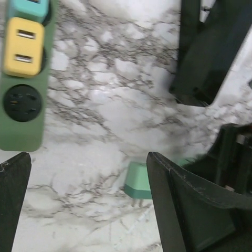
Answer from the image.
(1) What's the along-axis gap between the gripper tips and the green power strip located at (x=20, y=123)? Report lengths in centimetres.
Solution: 6.6 centimetres.
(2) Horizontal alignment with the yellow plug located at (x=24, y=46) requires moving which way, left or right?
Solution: Left.
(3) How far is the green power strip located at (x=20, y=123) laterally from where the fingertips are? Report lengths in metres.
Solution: Left: 0.071 metres.
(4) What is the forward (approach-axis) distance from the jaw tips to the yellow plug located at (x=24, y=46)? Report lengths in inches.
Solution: 3.0 inches.
